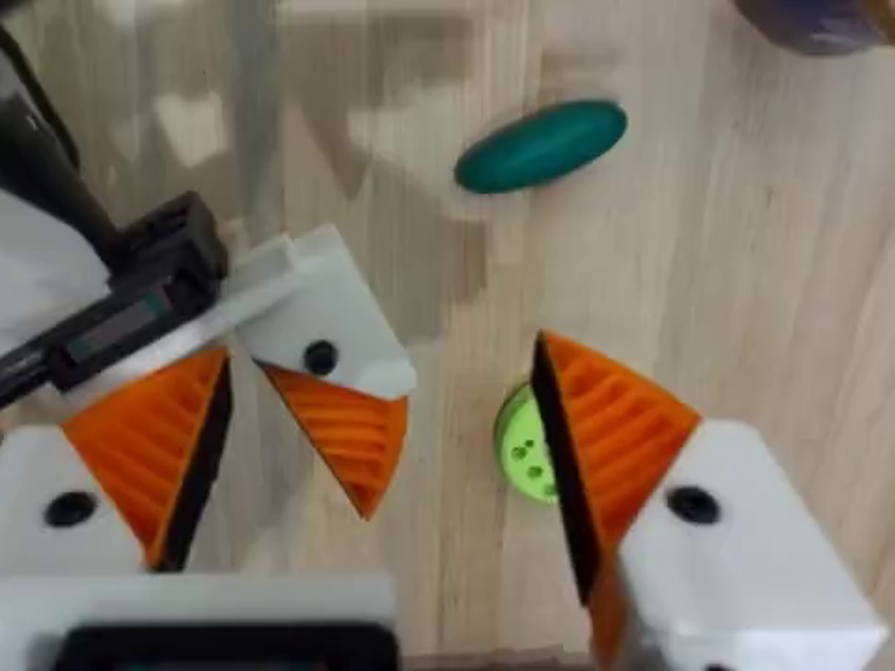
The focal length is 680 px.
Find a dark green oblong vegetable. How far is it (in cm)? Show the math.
Position in the image: (567, 133)
Opposite edges: (458, 184), (622, 111)
Size in the image = √((622 - 458)² + (184 - 111)²) = 180 px
Actual size ≈ 8.9 cm
Depth = focal length × actual size / size in the image = 680 × 8.9 / 180 = 33.6 cm
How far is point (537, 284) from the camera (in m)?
0.402
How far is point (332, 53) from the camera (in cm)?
34.2
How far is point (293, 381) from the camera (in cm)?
21.5
